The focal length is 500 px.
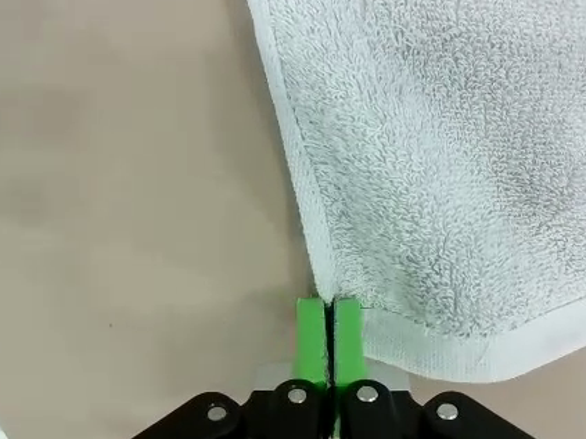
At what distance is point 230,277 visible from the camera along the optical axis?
6.33 inches

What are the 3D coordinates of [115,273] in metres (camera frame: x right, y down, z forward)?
(-0.060, 0.018, 0.162)

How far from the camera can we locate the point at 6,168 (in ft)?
0.49

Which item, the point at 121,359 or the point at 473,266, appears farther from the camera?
the point at 121,359

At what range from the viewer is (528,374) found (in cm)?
17.5

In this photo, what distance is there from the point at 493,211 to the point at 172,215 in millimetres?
99

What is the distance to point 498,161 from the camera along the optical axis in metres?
0.14

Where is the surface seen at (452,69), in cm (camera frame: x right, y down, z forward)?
(4.4, -4.1, 13.0)

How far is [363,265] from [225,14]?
86mm

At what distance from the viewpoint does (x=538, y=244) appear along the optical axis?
151mm

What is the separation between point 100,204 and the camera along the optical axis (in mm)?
152

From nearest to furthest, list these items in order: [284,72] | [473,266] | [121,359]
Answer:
[284,72] → [473,266] → [121,359]

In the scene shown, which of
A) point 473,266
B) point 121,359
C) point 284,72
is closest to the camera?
point 284,72

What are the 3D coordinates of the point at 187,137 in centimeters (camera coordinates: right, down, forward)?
(-3.1, -2.3, 14.2)

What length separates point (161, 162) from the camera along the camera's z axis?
5.72 inches

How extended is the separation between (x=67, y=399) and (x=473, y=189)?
0.591ft

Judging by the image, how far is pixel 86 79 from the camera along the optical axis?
13.5cm

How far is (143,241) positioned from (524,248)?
12.4 centimetres

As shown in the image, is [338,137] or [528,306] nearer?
[338,137]

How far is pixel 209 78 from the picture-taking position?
0.13m

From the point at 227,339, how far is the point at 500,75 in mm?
123

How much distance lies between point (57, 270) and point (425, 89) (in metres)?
0.14

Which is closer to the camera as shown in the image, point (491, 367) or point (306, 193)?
point (306, 193)
